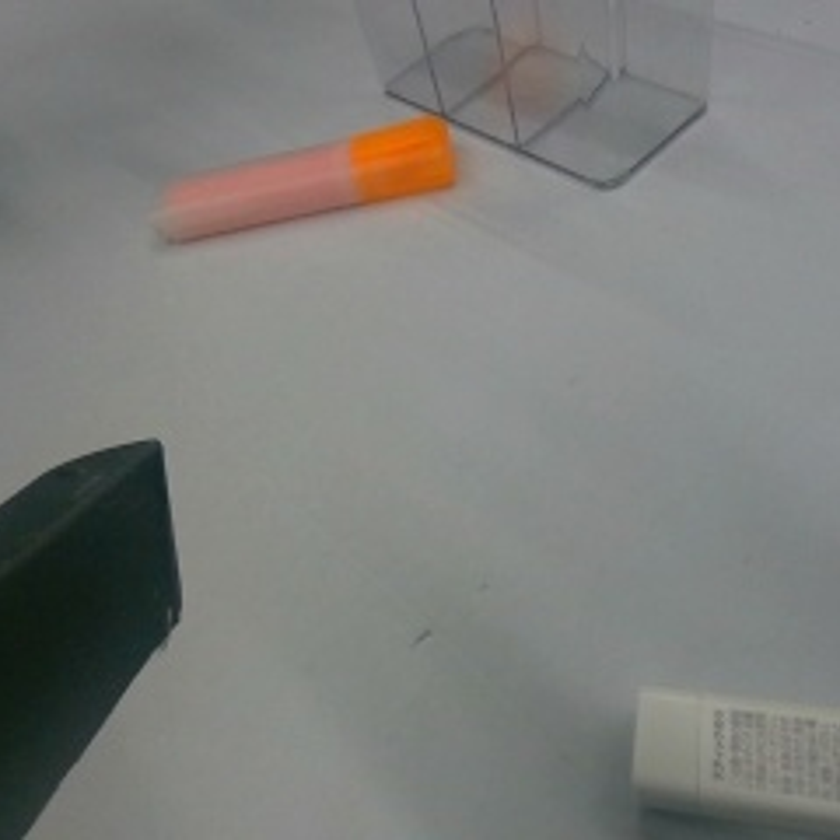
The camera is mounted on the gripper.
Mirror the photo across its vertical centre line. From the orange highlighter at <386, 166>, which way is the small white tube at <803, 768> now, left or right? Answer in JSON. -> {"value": "left"}
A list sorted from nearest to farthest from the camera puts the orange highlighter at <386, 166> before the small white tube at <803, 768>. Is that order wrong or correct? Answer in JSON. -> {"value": "wrong"}
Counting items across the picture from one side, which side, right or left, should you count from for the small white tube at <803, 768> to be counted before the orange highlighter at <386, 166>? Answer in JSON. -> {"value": "right"}
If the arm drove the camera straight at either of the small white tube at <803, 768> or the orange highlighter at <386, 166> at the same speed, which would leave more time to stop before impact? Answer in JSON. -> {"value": "the orange highlighter"}
